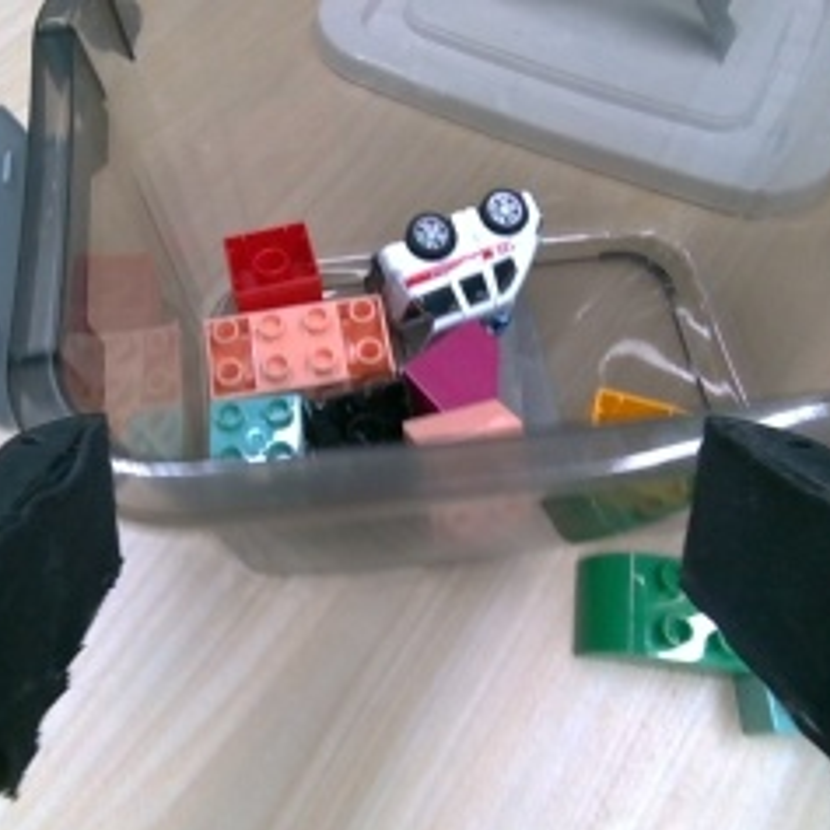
- Facing the camera, which way do I nudge the white toy car so it gets nearer the red brick seen at (274, 264), my right or left?
- Right
- If something struck the red brick seen at (274, 264) on its right as seen in the photo, would the red brick seen at (274, 264) move toward the edge or the middle of the frame?
- The edge
- Looking from the camera, where would a wedge on the white toy car stop it from drifting sideways into the salmon brick seen at (295, 341), right or left?
- Left
